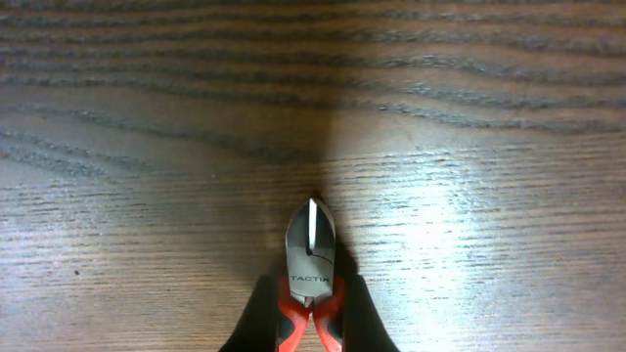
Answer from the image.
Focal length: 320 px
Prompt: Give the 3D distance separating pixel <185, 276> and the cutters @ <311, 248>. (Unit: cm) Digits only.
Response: 4.5

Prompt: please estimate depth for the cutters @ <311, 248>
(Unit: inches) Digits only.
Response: 3.2

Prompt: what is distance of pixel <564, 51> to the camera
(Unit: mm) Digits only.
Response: 66

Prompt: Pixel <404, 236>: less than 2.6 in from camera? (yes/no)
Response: No.

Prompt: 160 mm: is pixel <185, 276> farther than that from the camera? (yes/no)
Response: No.

